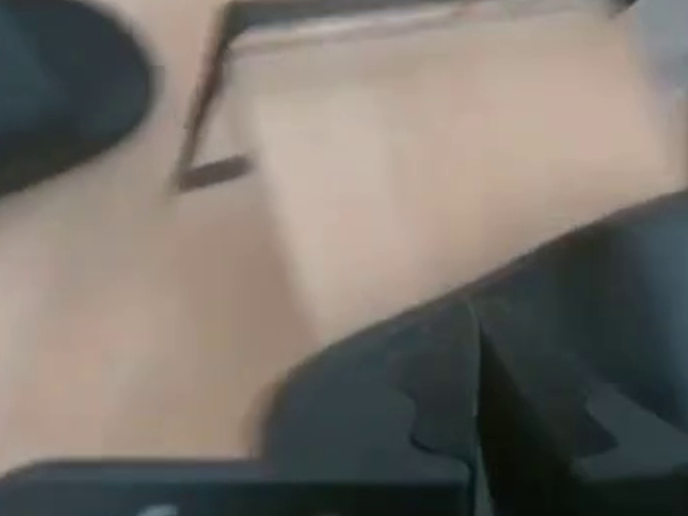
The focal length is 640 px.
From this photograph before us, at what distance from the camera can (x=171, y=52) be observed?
1.246 feet

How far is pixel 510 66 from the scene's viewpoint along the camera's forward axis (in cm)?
27.1

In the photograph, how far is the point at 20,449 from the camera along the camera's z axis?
1.056 ft

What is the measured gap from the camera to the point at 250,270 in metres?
0.371

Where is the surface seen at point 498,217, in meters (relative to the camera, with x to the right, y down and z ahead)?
(0.063, -0.016, 0.255)

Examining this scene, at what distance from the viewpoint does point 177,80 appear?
0.378m

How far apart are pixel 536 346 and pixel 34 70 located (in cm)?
29.2

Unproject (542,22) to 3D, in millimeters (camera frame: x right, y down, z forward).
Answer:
(91, -108, 282)

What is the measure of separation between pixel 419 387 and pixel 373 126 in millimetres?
185

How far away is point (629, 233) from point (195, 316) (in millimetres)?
227

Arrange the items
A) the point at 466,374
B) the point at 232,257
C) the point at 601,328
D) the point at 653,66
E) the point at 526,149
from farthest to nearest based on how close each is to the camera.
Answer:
1. the point at 653,66
2. the point at 232,257
3. the point at 526,149
4. the point at 601,328
5. the point at 466,374

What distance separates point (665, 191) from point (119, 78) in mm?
274

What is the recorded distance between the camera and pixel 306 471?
36mm

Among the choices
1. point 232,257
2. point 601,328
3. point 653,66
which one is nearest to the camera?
point 601,328

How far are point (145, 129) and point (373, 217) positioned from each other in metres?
0.184

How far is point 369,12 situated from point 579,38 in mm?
112

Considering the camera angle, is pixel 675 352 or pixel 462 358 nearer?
pixel 462 358

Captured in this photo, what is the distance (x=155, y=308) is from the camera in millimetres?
352

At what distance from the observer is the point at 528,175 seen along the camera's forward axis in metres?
0.264

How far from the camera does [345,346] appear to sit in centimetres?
21.1

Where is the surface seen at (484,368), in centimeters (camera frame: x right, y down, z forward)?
(1.9, 1.5, 8.4)

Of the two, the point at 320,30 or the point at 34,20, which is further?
the point at 34,20
